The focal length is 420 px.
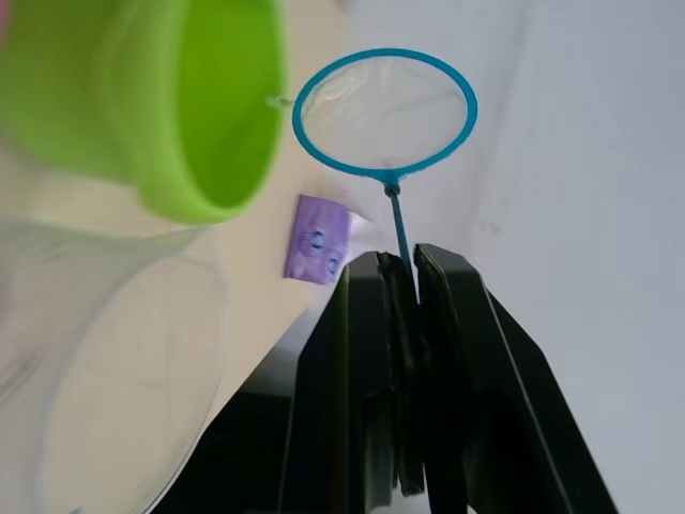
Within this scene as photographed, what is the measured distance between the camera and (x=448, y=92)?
18.4 cm

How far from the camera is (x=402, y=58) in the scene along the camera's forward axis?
166 mm

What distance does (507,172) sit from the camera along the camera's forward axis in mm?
651

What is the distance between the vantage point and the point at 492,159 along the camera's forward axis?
64.8 centimetres

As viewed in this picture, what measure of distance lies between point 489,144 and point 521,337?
2.094 ft

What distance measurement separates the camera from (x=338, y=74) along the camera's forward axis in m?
0.189

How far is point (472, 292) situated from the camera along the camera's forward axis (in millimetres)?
69

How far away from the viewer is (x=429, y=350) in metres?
0.069

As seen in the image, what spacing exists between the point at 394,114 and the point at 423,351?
141mm

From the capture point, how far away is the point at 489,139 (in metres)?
0.642

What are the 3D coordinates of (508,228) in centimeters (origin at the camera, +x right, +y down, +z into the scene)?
(26.4, -4.0, 66.9)

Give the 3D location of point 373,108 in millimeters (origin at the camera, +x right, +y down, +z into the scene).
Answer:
(13, -64, 186)

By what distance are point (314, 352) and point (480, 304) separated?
2.7 cm

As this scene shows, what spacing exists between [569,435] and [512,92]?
665 mm

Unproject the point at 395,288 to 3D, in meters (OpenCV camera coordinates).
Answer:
(0.010, 0.007, 0.079)

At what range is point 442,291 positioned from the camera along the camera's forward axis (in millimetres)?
69
